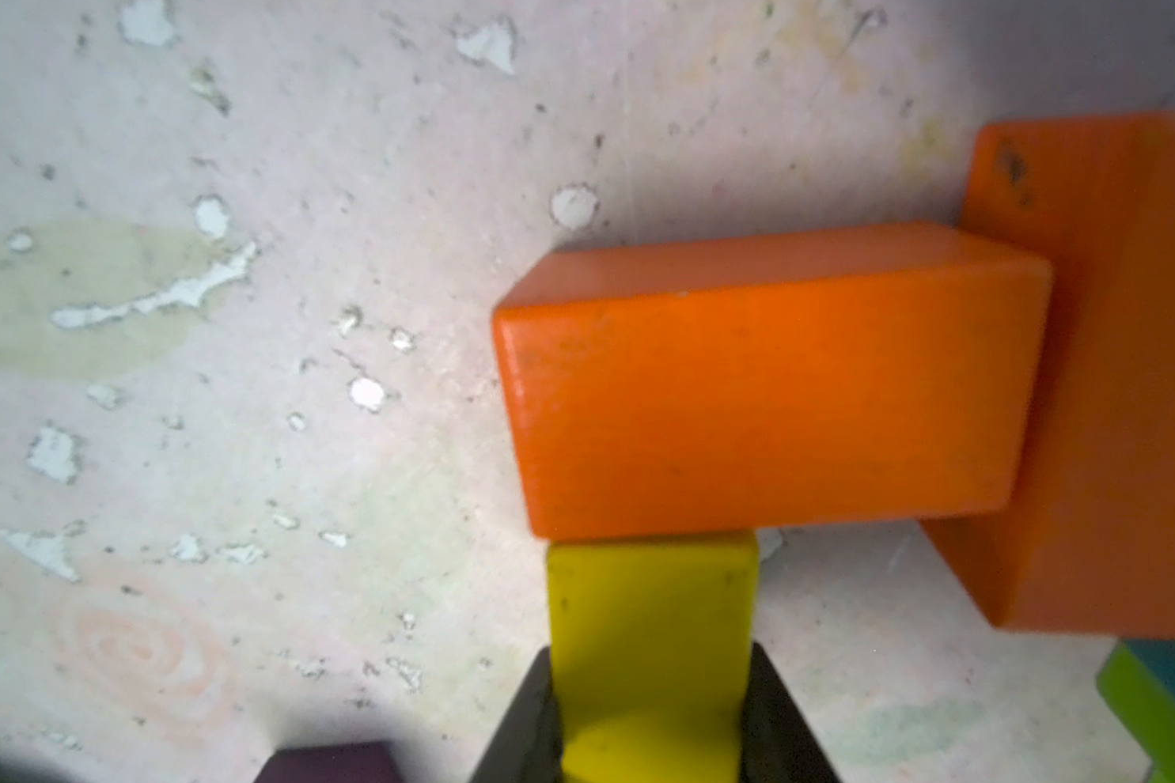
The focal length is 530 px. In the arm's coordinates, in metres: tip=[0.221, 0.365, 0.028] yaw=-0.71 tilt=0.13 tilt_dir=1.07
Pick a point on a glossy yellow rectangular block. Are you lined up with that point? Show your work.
Glossy yellow rectangular block: pixel (650, 603)
Spot straight below the gripper: (634, 658)
Offset right in the image ≈ 0.002 m
Offset up in the image ≈ 0.025 m
Image right, in the arm's axes = (cos(yaw), sin(yaw)) = (cos(-0.71), sin(-0.71)) = (0.758, -0.652)
Image up, in the arm's axes = (-sin(yaw), cos(yaw)) = (0.652, 0.758)
Move = offset right * image right + offset up * image up = 0.002 * (0.758, -0.652) + 0.025 * (0.652, 0.758) = (0.018, 0.018) m
Goal = tip + move = (0.221, 0.365) + (0.018, 0.018) = (0.239, 0.383) m
Length of the move = sqrt(0.018^2 + 0.018^2) = 0.025 m
Lined up (within 0.02 m)? 0.025 >= 0.02, so no
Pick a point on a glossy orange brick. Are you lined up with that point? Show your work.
Glossy orange brick: pixel (765, 377)
Spot straight below the gripper: (634, 658)
Offset right in the image ≈ 0.015 m
Offset up in the image ≈ 0.056 m
Image right, in the arm's axes = (cos(yaw), sin(yaw)) = (cos(-0.71), sin(-0.71)) = (0.758, -0.652)
Image up, in the arm's axes = (-sin(yaw), cos(yaw)) = (0.652, 0.758)
Move = offset right * image right + offset up * image up = 0.015 * (0.758, -0.652) + 0.056 * (0.652, 0.758) = (0.048, 0.033) m
Goal = tip + move = (0.221, 0.365) + (0.048, 0.033) = (0.269, 0.398) m
Length of the move = sqrt(0.048^2 + 0.033^2) = 0.058 m
Lined up (within 0.02 m)? 0.058 >= 0.02, so no
